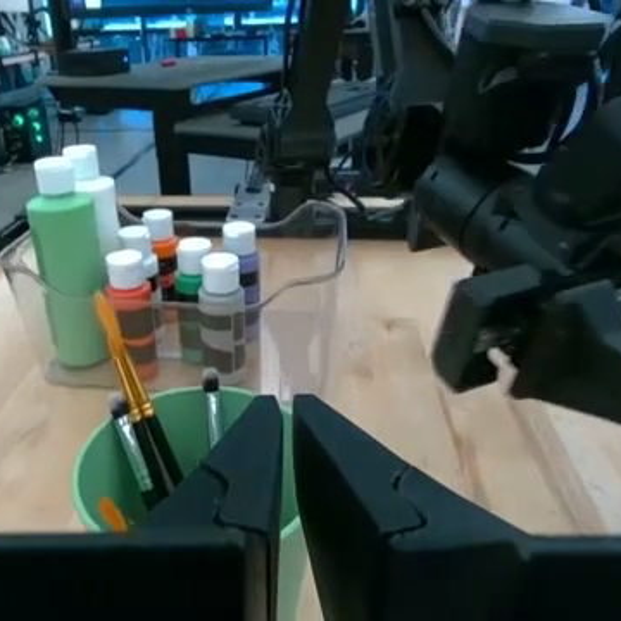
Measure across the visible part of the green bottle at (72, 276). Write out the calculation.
Actual size ~ 16.3 cm
Opposite edges: (49, 157), (90, 365)
Size in the image = sqrt((90 - 49)**2 + (365 - 157)**2) = 212 px
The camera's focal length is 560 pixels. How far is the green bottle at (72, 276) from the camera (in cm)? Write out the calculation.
Depth = focal length * actual size / size in the image = 560 * 16.3 / 212 = 43.1 cm
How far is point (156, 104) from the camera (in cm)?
116.7
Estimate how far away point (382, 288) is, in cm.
58.5
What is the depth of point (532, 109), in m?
0.27
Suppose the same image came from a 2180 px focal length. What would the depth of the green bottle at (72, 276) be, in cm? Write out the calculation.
Depth = focal length * actual size / size in the image = 2180 * 16.3 / 212 = 167.6 cm
